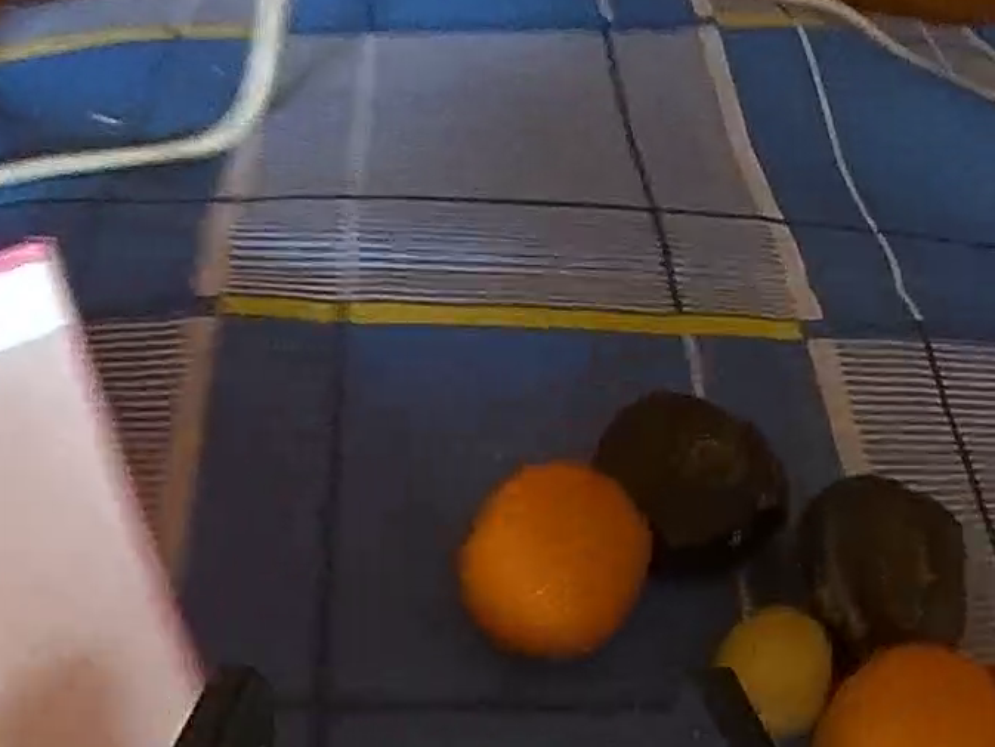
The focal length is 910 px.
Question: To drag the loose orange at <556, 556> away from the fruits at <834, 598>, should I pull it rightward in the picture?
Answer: no

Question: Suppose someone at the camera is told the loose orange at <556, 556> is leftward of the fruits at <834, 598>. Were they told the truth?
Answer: yes

